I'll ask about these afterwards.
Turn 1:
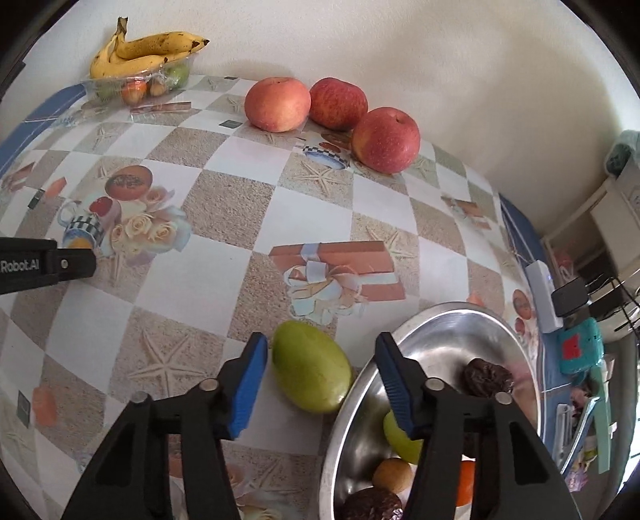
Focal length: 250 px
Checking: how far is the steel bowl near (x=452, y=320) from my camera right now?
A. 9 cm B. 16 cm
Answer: B
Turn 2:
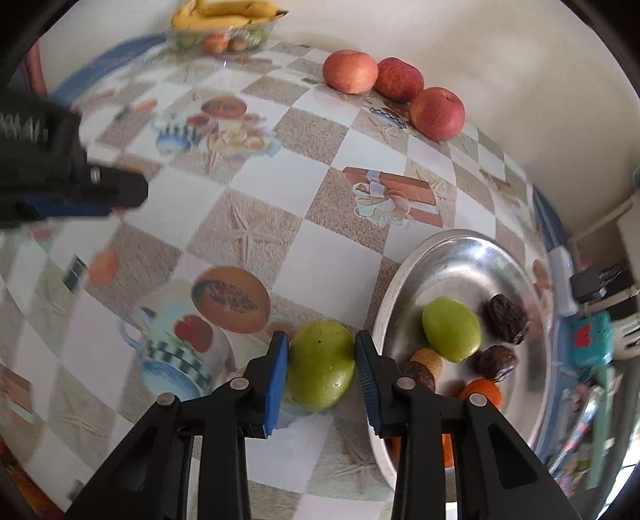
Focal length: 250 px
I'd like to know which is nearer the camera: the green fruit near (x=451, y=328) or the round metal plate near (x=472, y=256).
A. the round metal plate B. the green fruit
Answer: B
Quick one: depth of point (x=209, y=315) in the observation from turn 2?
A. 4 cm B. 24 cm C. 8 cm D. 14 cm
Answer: D
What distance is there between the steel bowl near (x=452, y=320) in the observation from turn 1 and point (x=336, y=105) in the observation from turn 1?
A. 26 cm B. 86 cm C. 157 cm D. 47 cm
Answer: A
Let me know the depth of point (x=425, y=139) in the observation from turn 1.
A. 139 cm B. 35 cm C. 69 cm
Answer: B
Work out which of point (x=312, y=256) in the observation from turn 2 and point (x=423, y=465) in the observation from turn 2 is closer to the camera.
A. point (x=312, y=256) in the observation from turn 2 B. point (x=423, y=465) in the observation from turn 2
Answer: B
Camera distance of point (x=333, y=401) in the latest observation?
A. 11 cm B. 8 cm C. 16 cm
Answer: A
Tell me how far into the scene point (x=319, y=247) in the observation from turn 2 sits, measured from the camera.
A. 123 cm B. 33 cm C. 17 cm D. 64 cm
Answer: C
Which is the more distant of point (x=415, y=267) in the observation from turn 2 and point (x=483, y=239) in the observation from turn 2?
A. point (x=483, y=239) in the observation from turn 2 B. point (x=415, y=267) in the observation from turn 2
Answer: A
